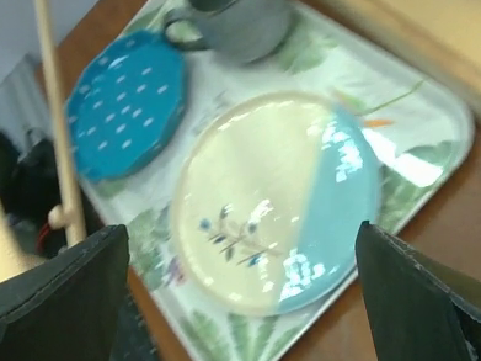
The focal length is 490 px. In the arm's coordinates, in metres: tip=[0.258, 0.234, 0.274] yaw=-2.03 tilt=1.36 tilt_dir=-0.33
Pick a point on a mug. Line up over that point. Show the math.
Mug: pixel (240, 9)
Where the gripper would land: (421, 332)
Error right in the picture ≈ -0.097 m
Error up in the picture ≈ 0.275 m
Picture right, in the arm's axes = (cos(yaw), sin(yaw)) = (cos(-2.03), sin(-2.03)) = (-0.443, -0.896)
Picture up, in the arm's axes = (-sin(yaw), cos(yaw)) = (0.896, -0.443)
Move = error right * picture right + error up * picture up = -0.097 * (-0.443, -0.896) + 0.275 * (0.896, -0.443) = (0.289, -0.035) m
Goal = tip + move = (0.258, 0.234) + (0.289, -0.035) = (0.547, 0.199) m
Length of the move = sqrt(0.289^2 + (-0.035)^2) = 0.291 m
Lined up before moving (within 0.02 m)? 0.291 >= 0.02, so no
